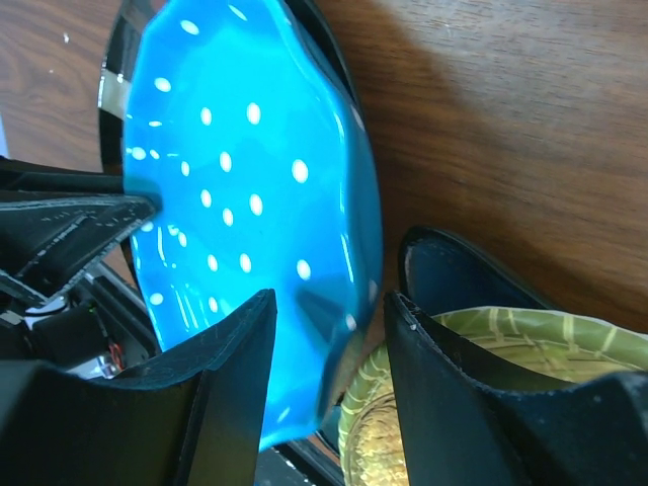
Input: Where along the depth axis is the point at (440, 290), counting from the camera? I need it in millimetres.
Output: 143 millimetres
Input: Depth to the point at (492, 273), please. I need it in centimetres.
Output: 13.0 centimetres
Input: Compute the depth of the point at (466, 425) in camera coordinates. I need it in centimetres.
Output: 6.0 centimetres
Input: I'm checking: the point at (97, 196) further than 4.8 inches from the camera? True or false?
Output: true
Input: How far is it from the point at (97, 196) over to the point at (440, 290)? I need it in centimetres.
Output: 19.4 centimetres
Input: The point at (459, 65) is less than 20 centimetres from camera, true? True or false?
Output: true
